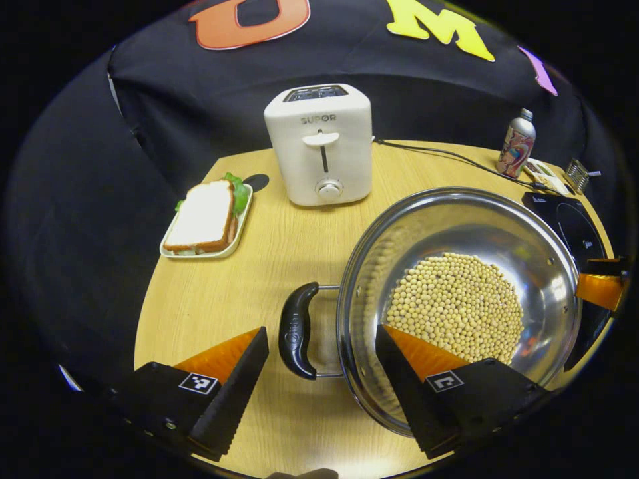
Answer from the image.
Measured from the camera, the white toaster at pixel x=319, y=143 is 0.20 m away.
The real-world distance between the sandwich at pixel x=204, y=219 and the spot at x=337, y=160 is approximately 0.19 m.
Of the sandwich at pixel x=204, y=219 and the steel pot at pixel x=467, y=227, the camera is farther from the sandwich.
The 3D distance between the white toaster at pixel x=319, y=143 and the steel pot at pixel x=467, y=227 comes to 0.19 m.
The distance between the camera and the spot at x=325, y=205 comes out to 0.30 m.
Between the spot at x=435, y=378 and the spot at x=249, y=351, the object deeper in the scene is the spot at x=249, y=351.
In this photo, of the spot at x=297, y=329 and the spot at x=425, y=149, the one closer to the camera is the spot at x=297, y=329.
Seen from the camera, the spot at x=298, y=136 lies at a depth of 0.20 m.
